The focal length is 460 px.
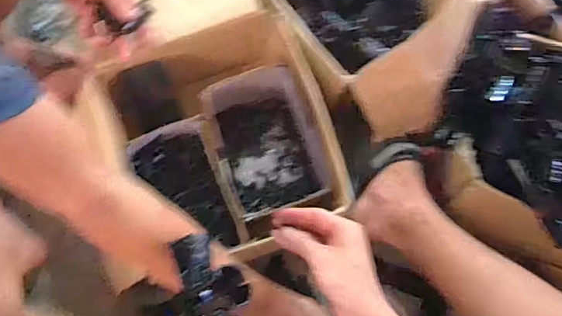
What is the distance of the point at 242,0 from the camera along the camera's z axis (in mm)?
694

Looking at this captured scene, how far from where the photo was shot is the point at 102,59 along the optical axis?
2.150 ft

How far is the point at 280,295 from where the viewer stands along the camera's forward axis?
0.554 metres

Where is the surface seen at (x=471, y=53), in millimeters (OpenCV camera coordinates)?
(283, -155, 692)

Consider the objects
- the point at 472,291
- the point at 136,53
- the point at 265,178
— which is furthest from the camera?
the point at 265,178

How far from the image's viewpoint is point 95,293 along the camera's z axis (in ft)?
2.679

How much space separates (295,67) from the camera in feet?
2.220

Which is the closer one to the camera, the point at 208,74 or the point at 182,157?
the point at 182,157

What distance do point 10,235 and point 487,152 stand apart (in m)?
0.683

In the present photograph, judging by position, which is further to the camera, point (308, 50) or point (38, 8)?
point (38, 8)

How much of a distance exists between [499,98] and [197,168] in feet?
1.439

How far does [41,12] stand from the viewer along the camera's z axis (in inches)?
31.86

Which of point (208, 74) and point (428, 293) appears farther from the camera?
point (208, 74)

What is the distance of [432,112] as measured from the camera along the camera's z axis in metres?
0.670

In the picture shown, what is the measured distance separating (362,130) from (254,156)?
0.184 m

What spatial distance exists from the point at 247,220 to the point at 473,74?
15.37 inches

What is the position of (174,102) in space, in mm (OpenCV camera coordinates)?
(-172, -90, 736)

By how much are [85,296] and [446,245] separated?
2.010ft

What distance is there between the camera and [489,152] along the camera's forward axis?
0.650 metres

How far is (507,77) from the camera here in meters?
0.647

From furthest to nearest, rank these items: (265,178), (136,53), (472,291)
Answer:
(265,178)
(136,53)
(472,291)

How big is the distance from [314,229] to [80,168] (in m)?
0.251

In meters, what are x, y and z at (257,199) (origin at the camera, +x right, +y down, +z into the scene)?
(-0.038, 0.065, 0.725)
